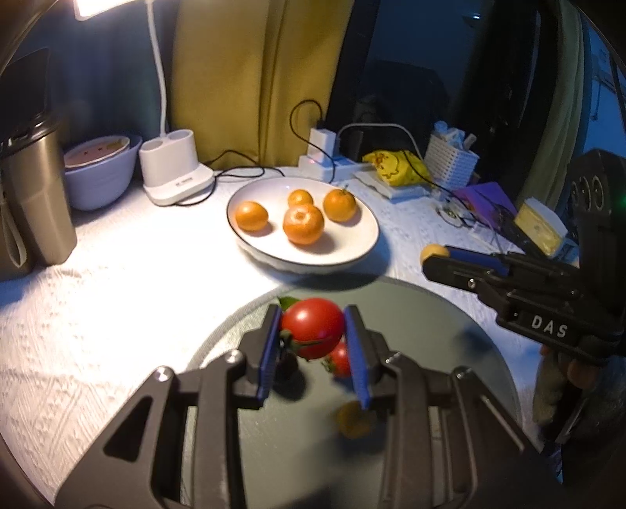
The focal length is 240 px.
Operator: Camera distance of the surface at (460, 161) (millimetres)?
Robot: 421 millimeters.
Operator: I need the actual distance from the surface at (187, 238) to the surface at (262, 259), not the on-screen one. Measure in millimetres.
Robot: 99 millimeters.
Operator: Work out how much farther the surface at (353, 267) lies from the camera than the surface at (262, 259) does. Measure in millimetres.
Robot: 38 millimeters.
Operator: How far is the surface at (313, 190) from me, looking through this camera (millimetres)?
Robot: 336 millimeters.
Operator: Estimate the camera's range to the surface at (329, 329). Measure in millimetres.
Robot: 104 millimeters.
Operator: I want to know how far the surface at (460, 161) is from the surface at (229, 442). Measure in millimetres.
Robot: 569 millimeters.
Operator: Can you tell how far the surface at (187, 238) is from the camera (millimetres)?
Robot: 244 millimeters.
